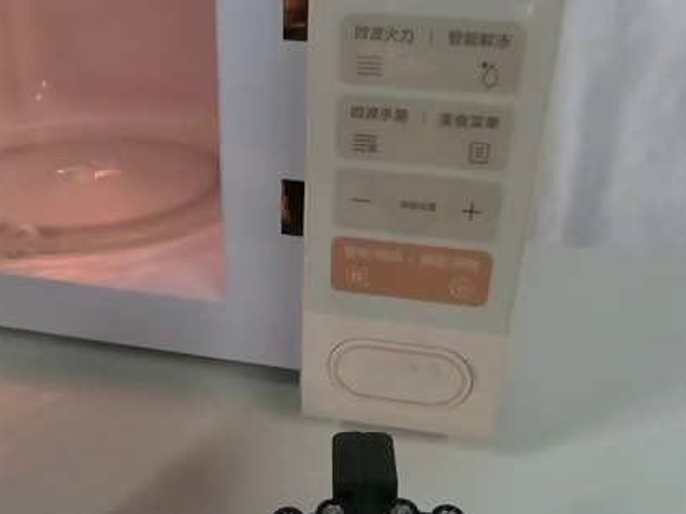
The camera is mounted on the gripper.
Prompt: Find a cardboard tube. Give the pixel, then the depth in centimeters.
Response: No cardboard tube in view, so I can't say.

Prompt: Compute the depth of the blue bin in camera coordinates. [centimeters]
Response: I can't find the blue bin in this picture.

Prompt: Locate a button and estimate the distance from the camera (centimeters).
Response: (403, 374), 26.1 centimetres

